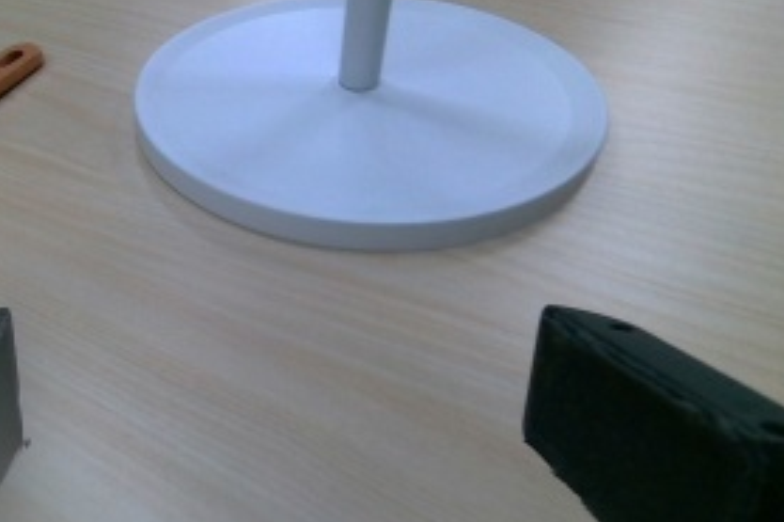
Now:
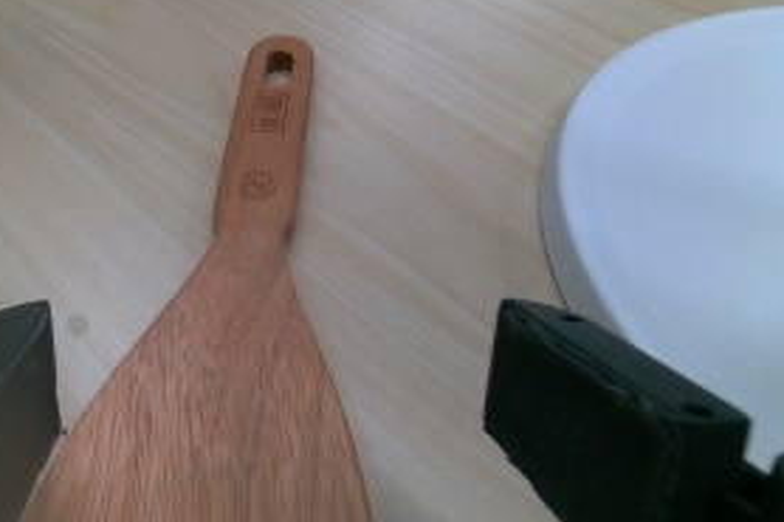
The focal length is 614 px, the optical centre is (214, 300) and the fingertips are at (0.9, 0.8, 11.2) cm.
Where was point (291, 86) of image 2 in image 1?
[7, 69]
